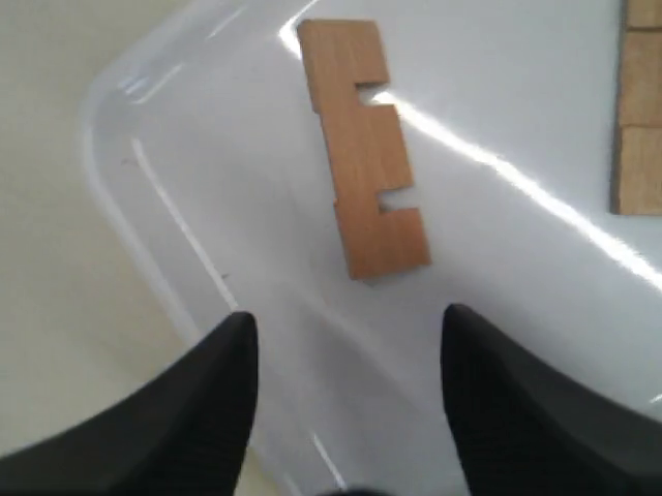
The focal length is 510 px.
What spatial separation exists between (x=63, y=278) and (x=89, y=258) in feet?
0.044

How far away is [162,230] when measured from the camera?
0.597ft

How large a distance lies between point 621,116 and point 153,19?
0.153 metres

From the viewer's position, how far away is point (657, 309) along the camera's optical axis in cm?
15.5

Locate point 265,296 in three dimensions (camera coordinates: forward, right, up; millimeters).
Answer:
(179, -23, -24)

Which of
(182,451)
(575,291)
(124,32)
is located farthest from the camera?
(124,32)

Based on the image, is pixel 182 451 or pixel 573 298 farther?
pixel 573 298

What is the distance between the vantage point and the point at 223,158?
0.579ft

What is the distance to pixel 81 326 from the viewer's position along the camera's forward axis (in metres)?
0.193

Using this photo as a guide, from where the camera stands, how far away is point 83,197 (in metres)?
0.188

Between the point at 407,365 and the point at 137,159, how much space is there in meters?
0.118

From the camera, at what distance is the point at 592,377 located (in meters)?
0.160

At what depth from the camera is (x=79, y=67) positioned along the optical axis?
18.5cm

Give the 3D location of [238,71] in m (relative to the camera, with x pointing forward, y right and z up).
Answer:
(0.173, -0.031, 0.053)

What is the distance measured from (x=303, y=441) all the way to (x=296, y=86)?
0.123 m

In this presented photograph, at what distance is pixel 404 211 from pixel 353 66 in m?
0.049

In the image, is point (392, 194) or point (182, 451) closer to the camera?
point (182, 451)

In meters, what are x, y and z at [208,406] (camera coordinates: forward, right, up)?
(0.083, -0.020, -0.029)

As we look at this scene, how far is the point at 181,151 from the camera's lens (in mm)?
179

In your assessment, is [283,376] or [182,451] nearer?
[182,451]

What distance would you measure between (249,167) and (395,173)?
50 millimetres

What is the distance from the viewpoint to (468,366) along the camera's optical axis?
9.9 cm

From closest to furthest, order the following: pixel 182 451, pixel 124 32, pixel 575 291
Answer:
pixel 182 451, pixel 575 291, pixel 124 32
